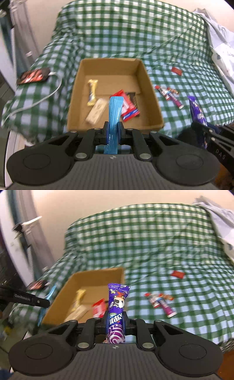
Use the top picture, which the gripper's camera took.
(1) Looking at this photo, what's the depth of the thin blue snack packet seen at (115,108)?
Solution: roughly 16.6 centimetres
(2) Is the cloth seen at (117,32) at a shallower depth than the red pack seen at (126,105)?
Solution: no
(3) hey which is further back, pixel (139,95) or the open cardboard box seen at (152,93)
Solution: pixel (139,95)
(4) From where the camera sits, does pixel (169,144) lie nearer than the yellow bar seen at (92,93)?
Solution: yes
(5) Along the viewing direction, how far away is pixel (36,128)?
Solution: roughly 25.9 centimetres
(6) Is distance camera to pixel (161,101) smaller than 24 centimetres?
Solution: no
